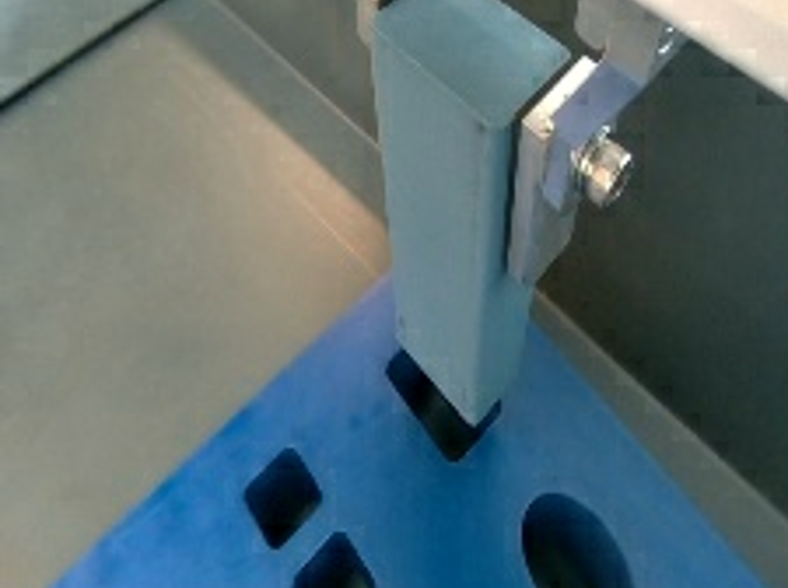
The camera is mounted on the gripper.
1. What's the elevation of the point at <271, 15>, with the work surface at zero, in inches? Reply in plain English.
Measured up from the work surface, the point at <271, 15> is at 0.7 inches.
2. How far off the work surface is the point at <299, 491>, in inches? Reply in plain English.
Relative to the work surface, the height of the point at <299, 491> is 0.8 inches.
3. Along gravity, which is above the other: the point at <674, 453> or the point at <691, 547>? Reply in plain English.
The one that's higher is the point at <691, 547>.
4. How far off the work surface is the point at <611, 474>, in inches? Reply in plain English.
Relative to the work surface, the height of the point at <611, 474> is 1.9 inches.
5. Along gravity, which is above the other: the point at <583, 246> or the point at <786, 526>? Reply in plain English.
The one that's higher is the point at <583, 246>.
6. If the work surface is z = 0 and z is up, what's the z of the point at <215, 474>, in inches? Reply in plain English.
The point at <215, 474> is 1.9 inches above the work surface.
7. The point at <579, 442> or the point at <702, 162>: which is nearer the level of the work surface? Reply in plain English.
Of the point at <579, 442> and the point at <702, 162>, the point at <579, 442> is lower.
